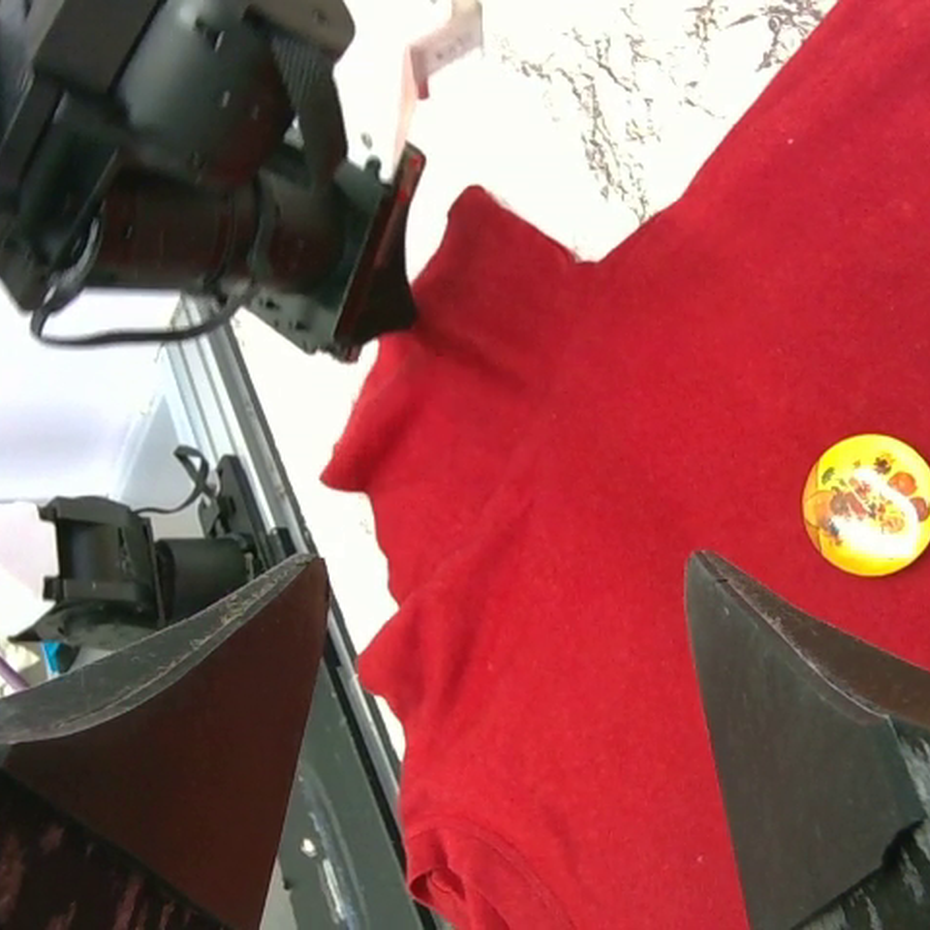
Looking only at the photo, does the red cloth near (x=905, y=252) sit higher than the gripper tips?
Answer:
yes
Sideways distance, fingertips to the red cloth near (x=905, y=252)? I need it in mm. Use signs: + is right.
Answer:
124
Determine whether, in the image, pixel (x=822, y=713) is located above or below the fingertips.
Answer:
below
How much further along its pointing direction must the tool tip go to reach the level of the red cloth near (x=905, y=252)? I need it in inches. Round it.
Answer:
5
